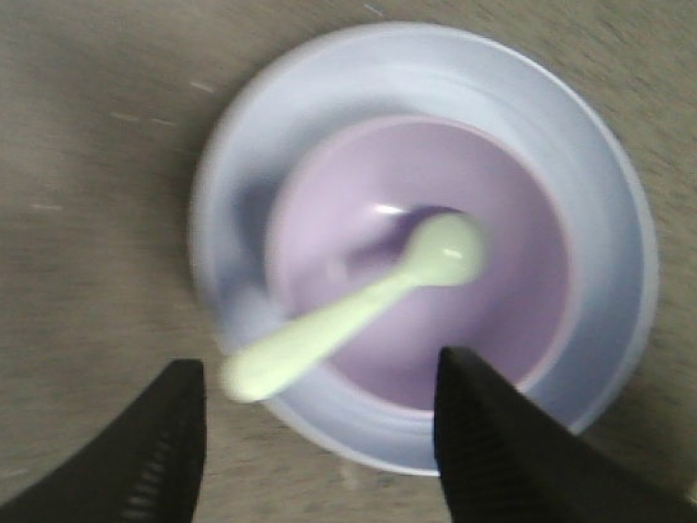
Operator: which one closer to camera, the spoon @ [356, 310] or the surface at [326, 105]?
Robot: the spoon @ [356, 310]
Operator: From the viewpoint of this shot, is the plate @ [611, 189] under 60cm away?
Robot: yes
Operator: What's the camera's distance to the bowl @ [498, 251] in centimeters? Roughly is fine.
Robot: 31cm
Operator: Depth-wise, which is further back, the surface at [117, 305] or the surface at [453, 465]?
Robot: the surface at [117, 305]
